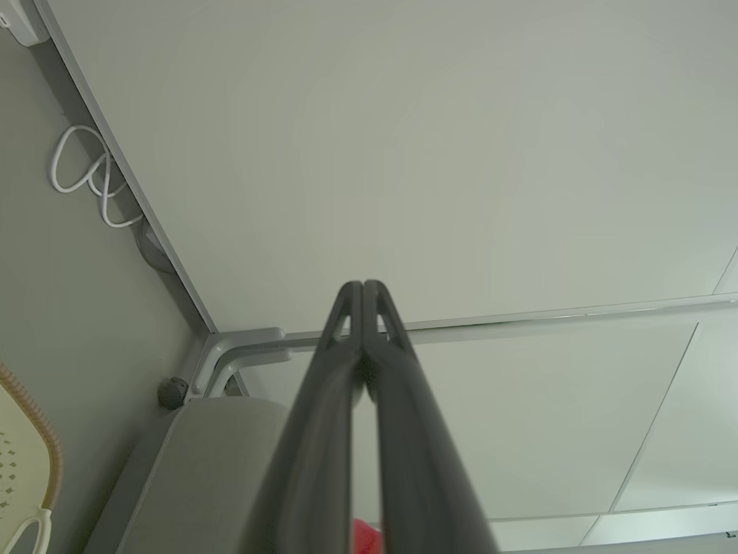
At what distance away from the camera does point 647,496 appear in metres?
1.337

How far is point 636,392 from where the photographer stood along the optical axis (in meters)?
1.001

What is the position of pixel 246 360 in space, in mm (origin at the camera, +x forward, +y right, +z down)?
(951, -305, 209)

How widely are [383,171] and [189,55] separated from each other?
35.1 centimetres

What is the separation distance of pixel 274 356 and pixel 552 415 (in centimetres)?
79.1

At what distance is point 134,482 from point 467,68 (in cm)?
87.6

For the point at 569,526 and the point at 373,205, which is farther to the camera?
the point at 569,526

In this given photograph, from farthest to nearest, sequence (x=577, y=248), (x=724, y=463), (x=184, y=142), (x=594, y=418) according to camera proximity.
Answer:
(x=724, y=463)
(x=594, y=418)
(x=577, y=248)
(x=184, y=142)

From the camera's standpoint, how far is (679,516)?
1.362 m

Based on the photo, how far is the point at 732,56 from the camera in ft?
1.759

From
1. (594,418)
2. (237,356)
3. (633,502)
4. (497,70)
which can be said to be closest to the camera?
(497,70)

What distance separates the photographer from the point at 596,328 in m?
0.867

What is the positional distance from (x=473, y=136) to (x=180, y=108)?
19.16 inches

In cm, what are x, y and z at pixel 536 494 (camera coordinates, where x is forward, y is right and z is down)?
(134.2, 60.0, 77.9)

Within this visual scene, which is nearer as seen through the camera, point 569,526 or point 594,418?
point 594,418

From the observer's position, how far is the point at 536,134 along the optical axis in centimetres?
61.8

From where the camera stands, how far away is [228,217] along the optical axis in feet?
2.376

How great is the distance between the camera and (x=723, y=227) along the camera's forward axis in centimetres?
70.8

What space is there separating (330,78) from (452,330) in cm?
59.2

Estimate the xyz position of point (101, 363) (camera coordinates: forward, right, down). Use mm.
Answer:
(655, -465, 151)

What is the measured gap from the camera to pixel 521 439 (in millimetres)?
1139

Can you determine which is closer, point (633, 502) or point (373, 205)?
point (373, 205)

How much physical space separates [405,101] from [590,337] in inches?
27.44
